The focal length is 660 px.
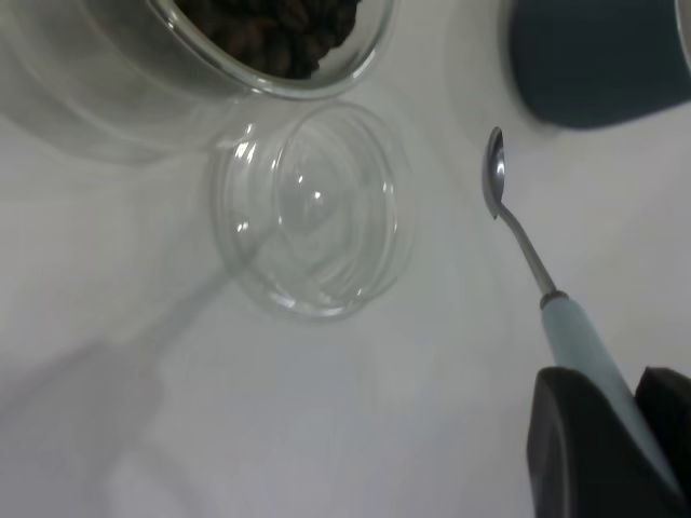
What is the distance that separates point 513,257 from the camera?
37.0 centimetres

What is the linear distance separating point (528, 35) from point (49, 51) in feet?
0.84

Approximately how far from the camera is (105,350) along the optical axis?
8.19 inches

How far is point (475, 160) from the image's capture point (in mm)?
349

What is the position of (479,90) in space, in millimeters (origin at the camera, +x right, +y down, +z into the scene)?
(67, -94, 354)

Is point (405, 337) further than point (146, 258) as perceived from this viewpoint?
Yes

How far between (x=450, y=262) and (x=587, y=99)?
0.12m

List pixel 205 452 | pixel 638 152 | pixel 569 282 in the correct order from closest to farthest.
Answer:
pixel 205 452 < pixel 569 282 < pixel 638 152

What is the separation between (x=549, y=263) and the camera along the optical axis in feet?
1.30

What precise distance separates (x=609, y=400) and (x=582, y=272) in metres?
0.32

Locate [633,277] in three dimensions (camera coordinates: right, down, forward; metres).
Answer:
(0.201, 0.008, 0.479)

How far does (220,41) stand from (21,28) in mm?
78

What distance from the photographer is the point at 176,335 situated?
0.738 feet

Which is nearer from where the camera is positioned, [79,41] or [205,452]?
[79,41]

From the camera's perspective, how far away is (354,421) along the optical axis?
281 mm

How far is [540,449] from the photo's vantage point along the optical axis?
0.12 m

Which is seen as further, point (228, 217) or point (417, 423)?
point (417, 423)

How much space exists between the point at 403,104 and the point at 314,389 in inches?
5.47

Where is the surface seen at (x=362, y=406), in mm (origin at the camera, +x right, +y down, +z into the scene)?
(4, 60, 284)

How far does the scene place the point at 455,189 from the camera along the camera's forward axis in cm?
33.5

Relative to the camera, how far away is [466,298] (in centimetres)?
33.9

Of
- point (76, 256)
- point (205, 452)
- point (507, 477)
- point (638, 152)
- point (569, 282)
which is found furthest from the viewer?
point (638, 152)

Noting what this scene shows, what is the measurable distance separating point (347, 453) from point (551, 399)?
0.17 metres
